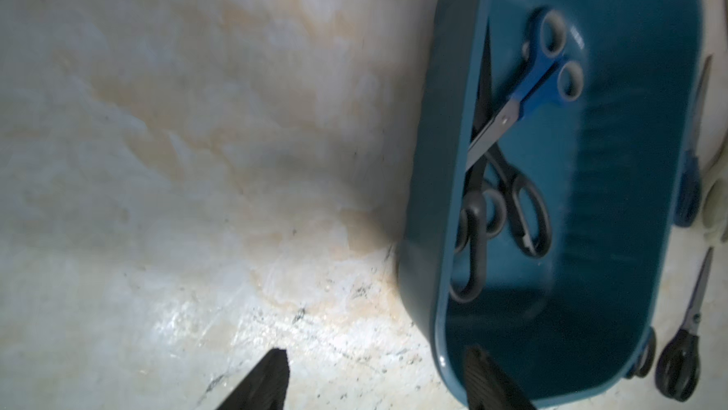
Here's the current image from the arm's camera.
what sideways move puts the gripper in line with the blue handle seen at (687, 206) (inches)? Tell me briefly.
About 12.4 in to the right, I think.
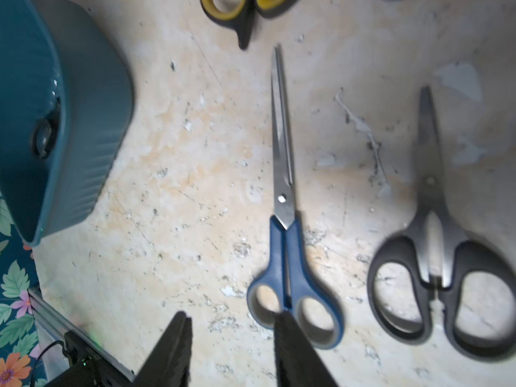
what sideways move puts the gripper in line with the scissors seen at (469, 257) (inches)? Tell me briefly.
About 4.3 in to the right, I think.
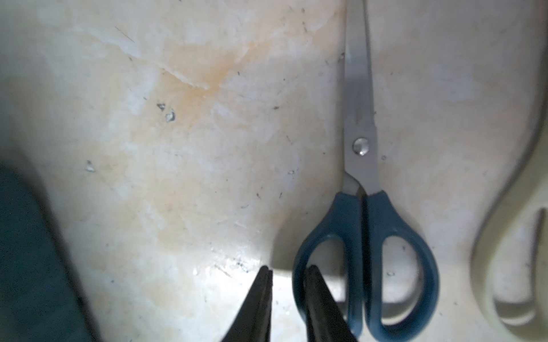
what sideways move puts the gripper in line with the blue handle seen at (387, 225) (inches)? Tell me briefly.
About 1.9 in to the right, I think.
